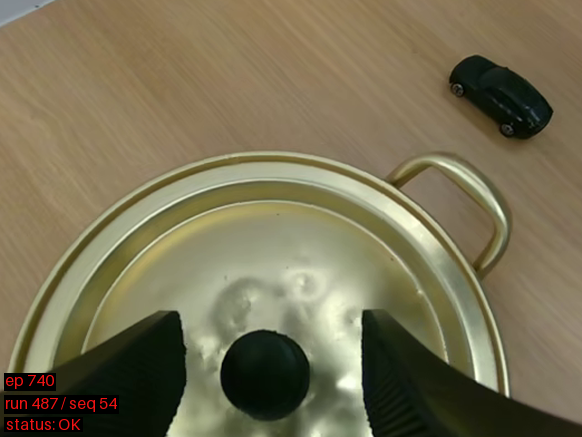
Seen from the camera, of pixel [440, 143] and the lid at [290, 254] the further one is pixel [440, 143].
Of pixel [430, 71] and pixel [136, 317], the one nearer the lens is pixel [136, 317].
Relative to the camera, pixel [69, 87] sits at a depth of 0.282 m.
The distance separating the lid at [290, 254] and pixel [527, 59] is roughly 0.242 m.
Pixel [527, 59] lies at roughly 0.294 m from the camera.
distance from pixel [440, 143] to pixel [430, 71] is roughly 0.056 m
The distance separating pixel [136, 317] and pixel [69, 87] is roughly 0.187 m.
